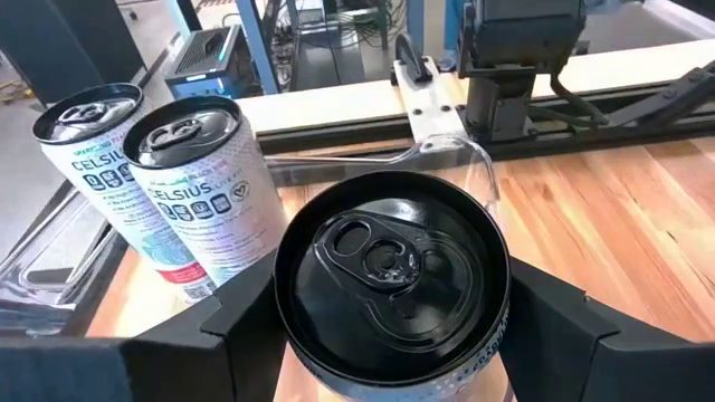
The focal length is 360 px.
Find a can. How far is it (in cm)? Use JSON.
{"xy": [80, 128], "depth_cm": 17.4}
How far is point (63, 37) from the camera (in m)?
2.032
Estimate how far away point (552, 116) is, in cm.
35.0
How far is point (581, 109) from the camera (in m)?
0.351
